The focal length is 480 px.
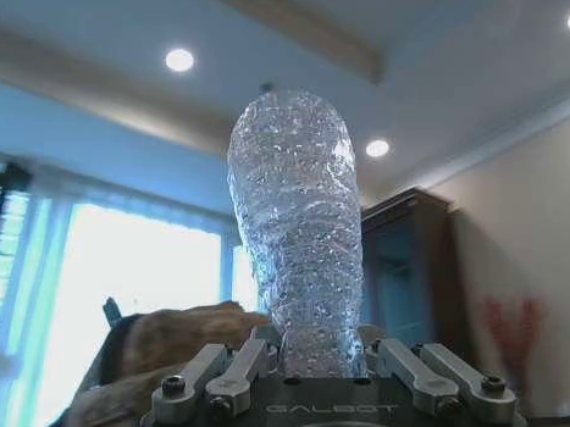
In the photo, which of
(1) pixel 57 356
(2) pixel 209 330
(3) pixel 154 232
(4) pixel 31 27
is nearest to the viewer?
(2) pixel 209 330

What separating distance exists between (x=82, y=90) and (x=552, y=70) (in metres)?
2.889

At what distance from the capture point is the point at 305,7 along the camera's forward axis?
2.655m

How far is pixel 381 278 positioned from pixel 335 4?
1.865m

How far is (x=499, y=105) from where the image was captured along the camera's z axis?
3.267 m

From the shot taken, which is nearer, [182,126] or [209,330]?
[209,330]

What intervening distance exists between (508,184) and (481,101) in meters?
0.594

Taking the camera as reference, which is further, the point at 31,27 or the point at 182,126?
the point at 182,126

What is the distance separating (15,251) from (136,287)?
880mm

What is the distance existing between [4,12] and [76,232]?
5.282 ft

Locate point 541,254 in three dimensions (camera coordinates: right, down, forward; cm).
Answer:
(159.5, 25.6, 293.6)

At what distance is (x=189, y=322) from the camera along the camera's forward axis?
1765 mm

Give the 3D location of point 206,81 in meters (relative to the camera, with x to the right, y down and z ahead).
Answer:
(-0.487, -0.826, 3.038)

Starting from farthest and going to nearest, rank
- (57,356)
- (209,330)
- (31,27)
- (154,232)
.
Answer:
1. (154,232)
2. (57,356)
3. (31,27)
4. (209,330)

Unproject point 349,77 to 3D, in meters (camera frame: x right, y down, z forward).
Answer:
(0.403, -0.841, 2.996)

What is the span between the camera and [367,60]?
300.1 centimetres

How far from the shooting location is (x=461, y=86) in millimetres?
3100

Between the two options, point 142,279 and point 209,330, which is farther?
point 142,279

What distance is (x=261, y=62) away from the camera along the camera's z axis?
2893 millimetres

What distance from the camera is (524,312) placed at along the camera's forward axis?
2.851 meters

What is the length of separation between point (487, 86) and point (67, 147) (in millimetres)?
2842

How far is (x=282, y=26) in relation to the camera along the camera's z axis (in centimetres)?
262.4

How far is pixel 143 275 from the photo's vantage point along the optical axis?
12.538ft
